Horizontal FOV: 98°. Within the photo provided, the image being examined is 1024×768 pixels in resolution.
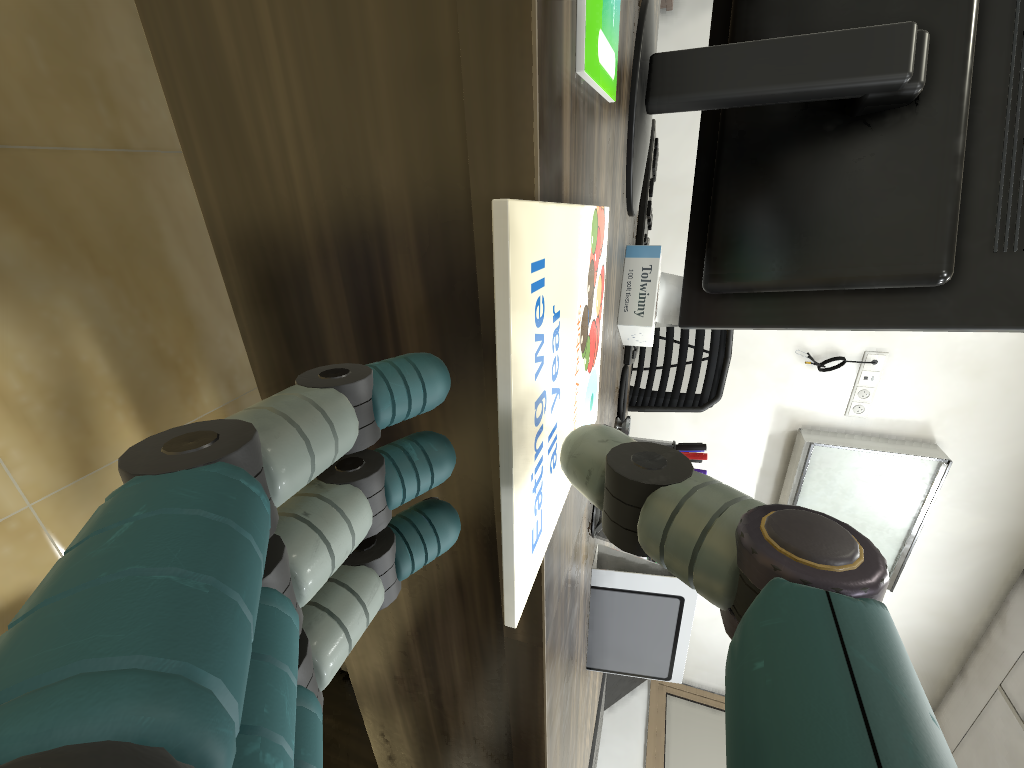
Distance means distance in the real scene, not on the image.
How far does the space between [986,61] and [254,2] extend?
704 millimetres

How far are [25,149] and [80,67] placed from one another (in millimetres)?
148

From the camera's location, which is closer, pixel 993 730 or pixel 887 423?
pixel 887 423

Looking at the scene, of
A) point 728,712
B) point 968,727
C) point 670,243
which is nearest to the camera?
point 728,712

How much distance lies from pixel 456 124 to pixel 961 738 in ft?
11.544

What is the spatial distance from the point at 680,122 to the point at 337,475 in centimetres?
195.0

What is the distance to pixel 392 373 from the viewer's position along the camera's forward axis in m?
0.165

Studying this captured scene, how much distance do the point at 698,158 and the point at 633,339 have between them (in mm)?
273

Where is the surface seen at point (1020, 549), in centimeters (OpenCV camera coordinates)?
(219.3, 71.4, 190.5)

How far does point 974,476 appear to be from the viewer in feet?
6.053

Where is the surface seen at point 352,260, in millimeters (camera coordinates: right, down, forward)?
(-115, -89, 319)

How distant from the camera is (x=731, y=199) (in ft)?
1.920

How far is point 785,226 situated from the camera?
1.794 ft

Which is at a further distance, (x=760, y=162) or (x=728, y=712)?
(x=760, y=162)

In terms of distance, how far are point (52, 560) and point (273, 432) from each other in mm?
847

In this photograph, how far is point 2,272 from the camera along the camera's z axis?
0.571 meters

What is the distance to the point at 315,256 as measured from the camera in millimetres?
328

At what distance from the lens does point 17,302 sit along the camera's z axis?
1.925 ft

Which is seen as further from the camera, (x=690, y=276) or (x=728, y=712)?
(x=690, y=276)

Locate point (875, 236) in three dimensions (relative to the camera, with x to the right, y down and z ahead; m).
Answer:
(0.408, -0.165, 0.495)

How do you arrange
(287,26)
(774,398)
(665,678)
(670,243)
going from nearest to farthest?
(287,26) → (665,678) → (670,243) → (774,398)

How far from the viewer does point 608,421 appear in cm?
66.6

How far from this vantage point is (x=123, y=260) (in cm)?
69.5
